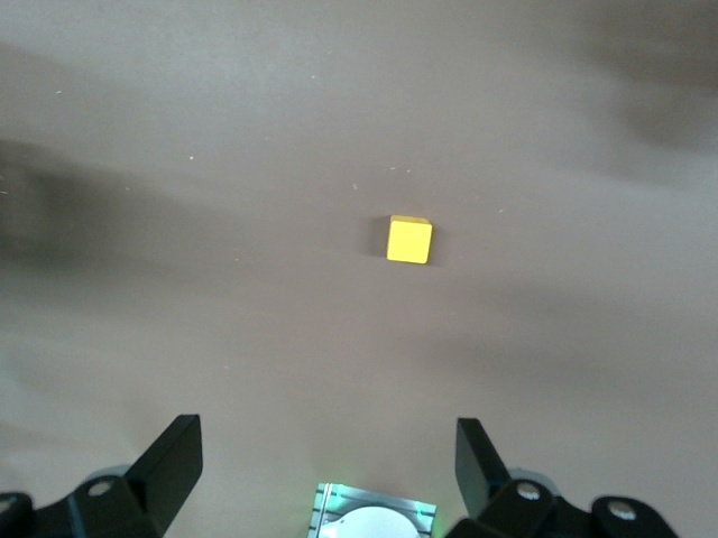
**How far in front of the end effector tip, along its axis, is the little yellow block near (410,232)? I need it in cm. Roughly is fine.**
The forward distance from the fingertips along the tool axis to the little yellow block near (410,232) is 38 cm.

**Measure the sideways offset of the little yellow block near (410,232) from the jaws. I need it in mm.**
Lining my fingers up with the little yellow block near (410,232) takes a sideways move of 74 mm to the right.

